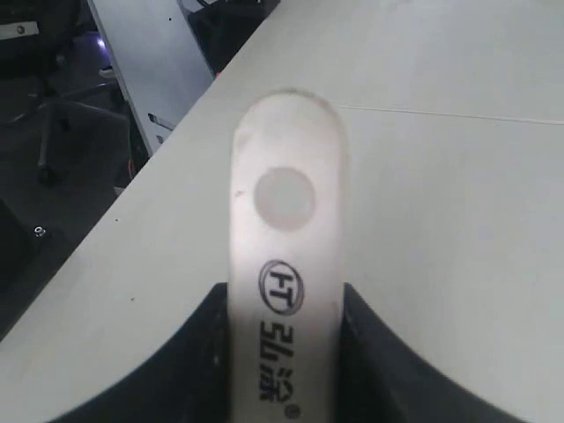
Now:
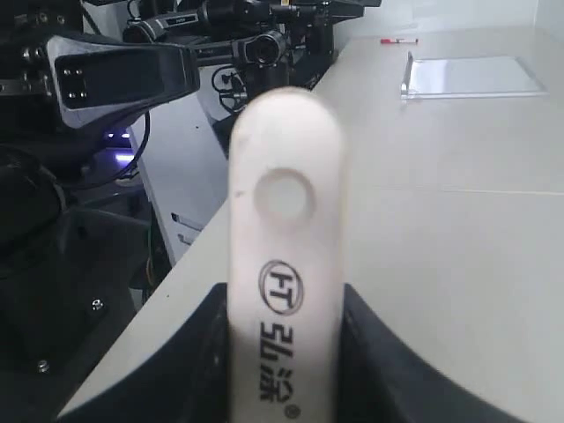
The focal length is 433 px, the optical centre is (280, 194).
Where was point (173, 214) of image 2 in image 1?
[150, 115]
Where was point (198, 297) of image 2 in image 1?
[146, 223]
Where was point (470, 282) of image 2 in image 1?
[415, 218]
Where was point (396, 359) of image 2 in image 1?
on the gripper
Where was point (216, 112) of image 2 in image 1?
[190, 3]
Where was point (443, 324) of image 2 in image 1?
[379, 261]
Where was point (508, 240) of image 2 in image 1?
[463, 172]
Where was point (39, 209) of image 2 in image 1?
out of view
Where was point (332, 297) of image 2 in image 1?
moved
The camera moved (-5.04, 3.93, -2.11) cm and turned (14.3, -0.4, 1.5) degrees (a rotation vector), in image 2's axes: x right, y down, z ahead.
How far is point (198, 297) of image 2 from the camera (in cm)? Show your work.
Match in image 1: (146, 223)
Lens distortion: small
With the camera's turn undone = (146, 223) rotated by (-14.3, 0.4, -1.5) degrees = (145, 339)
Disparity in x = 145 - 198 = -53 px
Pixels from centre = 145 - 280 = -135 px
Depth = (focal length × move right - pixels from centre × move ahead) / disparity = (433 × (-5.04) - (-135) × (-2.11)) / (-53) = (-2182.32 - 284.85) / (-53) = -2467.17 / (-53) = 46.6 cm
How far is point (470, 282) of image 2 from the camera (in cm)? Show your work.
Match in image 1: (415, 218)
Lens distortion: small
With the camera's turn undone = (415, 218) rotated by (-14.3, 0.4, -1.5) degrees = (427, 327)
Disparity in y = 327 - 282 = 45 px
Pixels from centre = 327 - 194 = 133 px
Depth = (focal length × move down - pixels from centre × move ahead) / disparity = (433 × 3.93 - 133 × (-2.11)) / 45 = (1701.69 - (-280.63)) / 45 = 1982.32 / 45 = 44.1 cm
